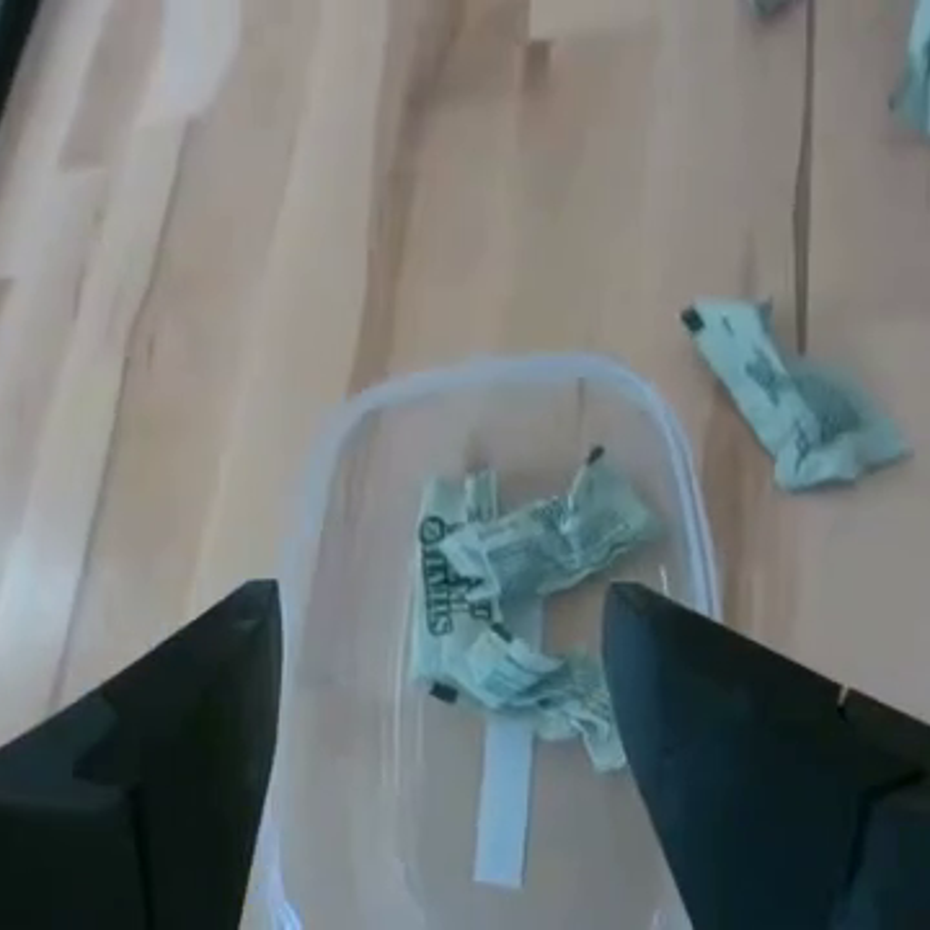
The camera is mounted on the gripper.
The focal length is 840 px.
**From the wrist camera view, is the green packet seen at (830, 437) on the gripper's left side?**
no

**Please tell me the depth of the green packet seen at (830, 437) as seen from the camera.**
approx. 0.197 m

